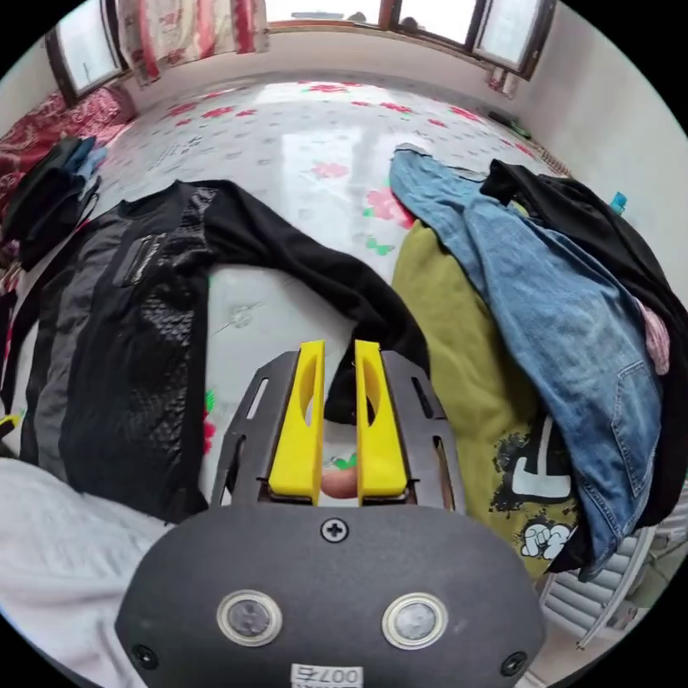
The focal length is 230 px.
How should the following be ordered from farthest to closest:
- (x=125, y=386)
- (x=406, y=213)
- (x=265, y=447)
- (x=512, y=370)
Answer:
(x=406, y=213), (x=512, y=370), (x=125, y=386), (x=265, y=447)

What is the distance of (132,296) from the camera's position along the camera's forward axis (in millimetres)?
274

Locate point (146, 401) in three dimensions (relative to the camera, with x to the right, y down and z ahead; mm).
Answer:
(-254, 74, 228)

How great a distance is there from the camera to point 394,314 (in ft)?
0.88

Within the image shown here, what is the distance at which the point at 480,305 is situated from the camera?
1.053ft

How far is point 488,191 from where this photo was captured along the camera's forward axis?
0.39 meters

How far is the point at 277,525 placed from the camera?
0.141ft

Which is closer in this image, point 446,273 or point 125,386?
point 125,386

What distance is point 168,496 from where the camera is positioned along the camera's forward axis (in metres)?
0.20

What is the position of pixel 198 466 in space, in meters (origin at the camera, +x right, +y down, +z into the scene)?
(-0.167, 0.142, 0.217)

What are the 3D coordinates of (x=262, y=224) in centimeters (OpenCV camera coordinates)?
(-12.6, -19.0, 32.9)

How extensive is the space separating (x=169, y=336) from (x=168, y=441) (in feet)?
0.45

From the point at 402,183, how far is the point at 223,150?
18.83 inches

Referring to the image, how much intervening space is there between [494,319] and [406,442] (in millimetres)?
321

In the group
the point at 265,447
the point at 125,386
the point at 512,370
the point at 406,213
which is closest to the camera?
the point at 265,447

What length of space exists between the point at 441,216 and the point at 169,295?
1.508 feet

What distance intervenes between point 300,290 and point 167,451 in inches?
10.80

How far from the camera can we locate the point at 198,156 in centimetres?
43.8

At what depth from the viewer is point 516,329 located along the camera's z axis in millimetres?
272

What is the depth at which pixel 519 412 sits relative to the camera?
270 mm

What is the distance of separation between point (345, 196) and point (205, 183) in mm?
303

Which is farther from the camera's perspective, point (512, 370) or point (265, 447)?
point (512, 370)
